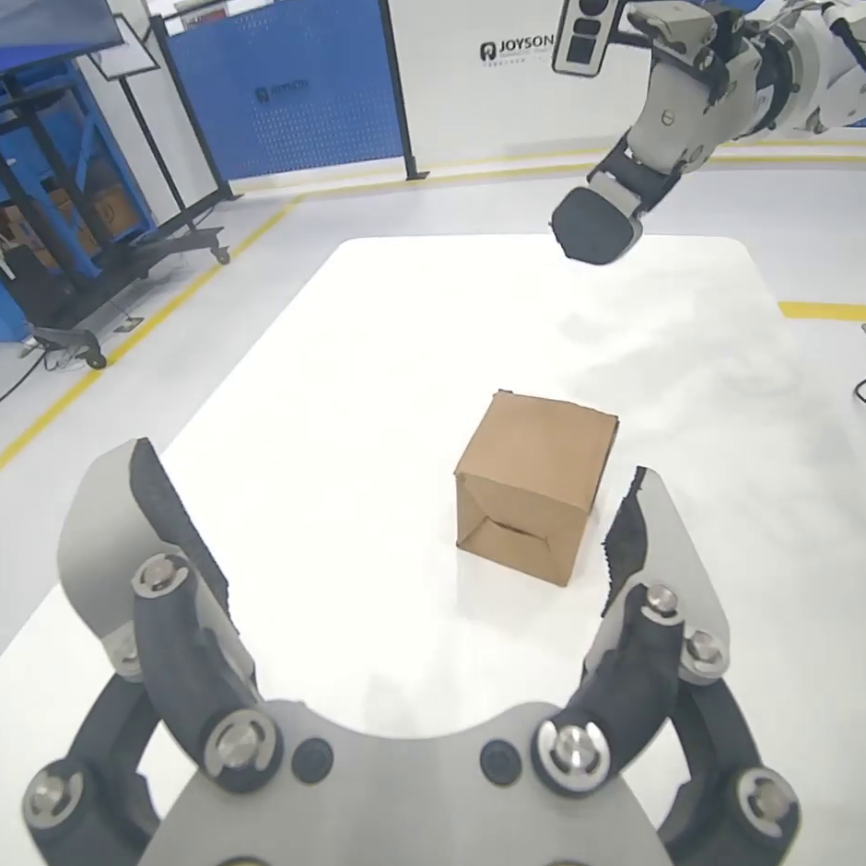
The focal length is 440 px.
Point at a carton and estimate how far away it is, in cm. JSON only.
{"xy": [532, 498], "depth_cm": 24.5}
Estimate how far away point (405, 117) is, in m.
2.70
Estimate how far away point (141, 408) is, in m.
1.60
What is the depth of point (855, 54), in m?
0.20
